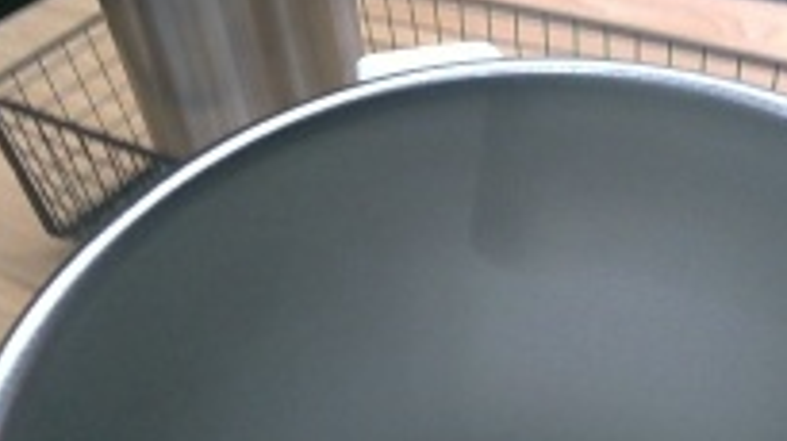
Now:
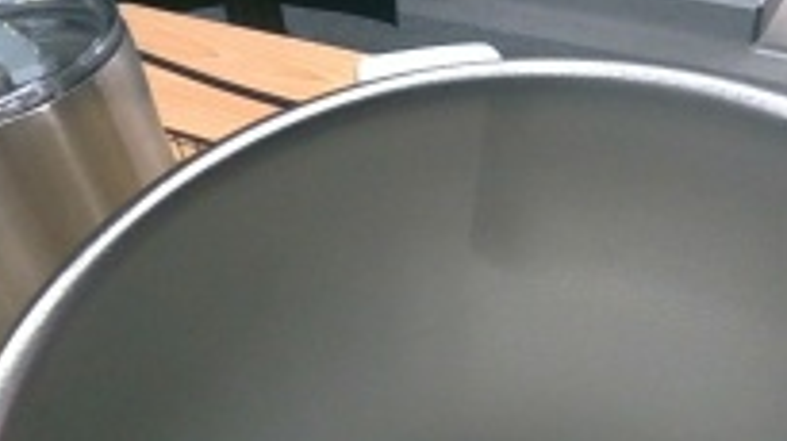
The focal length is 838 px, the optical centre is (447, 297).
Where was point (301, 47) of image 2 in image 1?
out of view
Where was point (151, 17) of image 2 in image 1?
out of view
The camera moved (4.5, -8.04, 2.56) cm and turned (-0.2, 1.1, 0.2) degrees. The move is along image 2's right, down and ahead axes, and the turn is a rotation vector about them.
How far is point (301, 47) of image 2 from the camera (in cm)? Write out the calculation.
Match in image 1: out of view, so can't triangulate
Depth ≈ 57.3 cm
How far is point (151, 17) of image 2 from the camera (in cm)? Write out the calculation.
Match in image 1: out of view, so can't triangulate
Depth ≈ 62.8 cm
